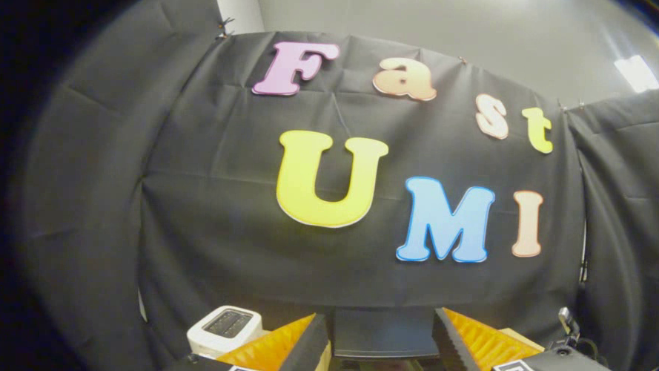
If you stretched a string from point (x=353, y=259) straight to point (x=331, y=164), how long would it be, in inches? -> 13.8 in
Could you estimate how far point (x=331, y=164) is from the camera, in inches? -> 30.3 in
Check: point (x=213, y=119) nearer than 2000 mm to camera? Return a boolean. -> true
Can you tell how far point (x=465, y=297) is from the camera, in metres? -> 0.663 m
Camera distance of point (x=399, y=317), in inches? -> 21.0 in
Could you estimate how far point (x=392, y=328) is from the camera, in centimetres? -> 46.6 cm
